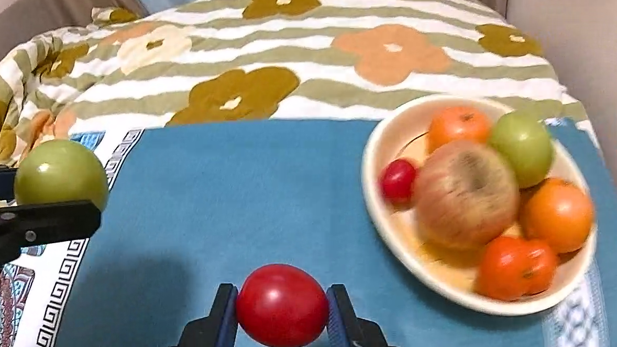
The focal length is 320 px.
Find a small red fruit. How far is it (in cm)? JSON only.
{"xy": [282, 306], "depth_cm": 10.3}
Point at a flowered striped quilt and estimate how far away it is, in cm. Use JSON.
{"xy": [331, 65], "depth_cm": 66.0}
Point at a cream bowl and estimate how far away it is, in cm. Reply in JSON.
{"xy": [389, 149], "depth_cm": 24.5}
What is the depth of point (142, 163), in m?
0.316
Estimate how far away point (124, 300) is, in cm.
23.2
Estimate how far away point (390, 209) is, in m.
0.226
